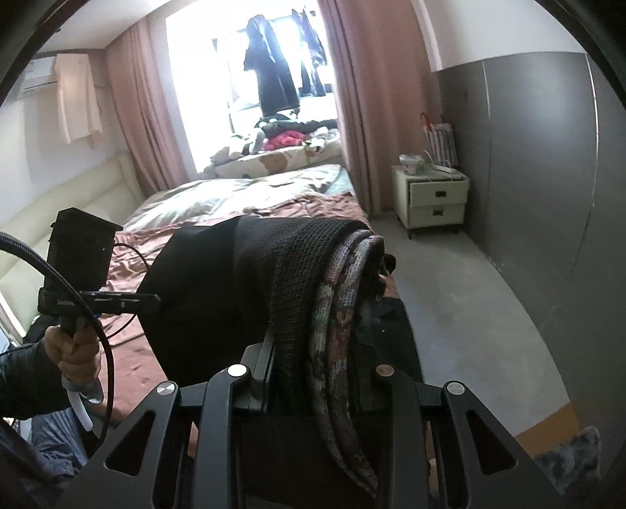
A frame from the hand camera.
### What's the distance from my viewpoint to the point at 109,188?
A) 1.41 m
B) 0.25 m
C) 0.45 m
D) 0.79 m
A)

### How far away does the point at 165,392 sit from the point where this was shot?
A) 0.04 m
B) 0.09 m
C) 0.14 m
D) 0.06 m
D)

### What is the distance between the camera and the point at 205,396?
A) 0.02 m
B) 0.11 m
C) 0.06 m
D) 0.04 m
C)

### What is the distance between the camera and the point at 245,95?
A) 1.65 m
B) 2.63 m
A)

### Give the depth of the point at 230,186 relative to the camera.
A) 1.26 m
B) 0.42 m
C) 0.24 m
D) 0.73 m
A)

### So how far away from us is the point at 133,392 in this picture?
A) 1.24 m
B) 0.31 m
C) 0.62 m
B)

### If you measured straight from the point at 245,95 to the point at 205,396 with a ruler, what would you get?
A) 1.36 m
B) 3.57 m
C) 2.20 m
C)

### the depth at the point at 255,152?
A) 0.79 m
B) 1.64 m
B)

